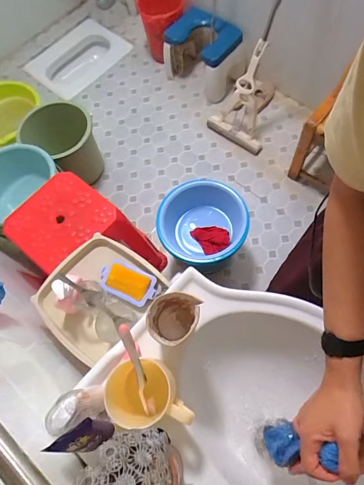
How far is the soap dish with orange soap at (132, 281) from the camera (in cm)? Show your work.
Edge pixels: (101, 270), (154, 295)
Physical size ~ 14.0 cm
Apparent size = sqrt((154 - 101)**2 + (295 - 270)**2) = 59 px
Focal length ~ 320 px
Depth = focal length * physical size / apparent size = 320 * 14.0 / 59 = 75.9 cm
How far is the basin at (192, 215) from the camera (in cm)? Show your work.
Edge pixels: (155, 223), (249, 223)
Physical size ~ 35.7 cm
Apparent size = 249 - 155 = 94 px
Depth = focal length * physical size / apparent size = 320 * 35.7 / 94 = 121.5 cm
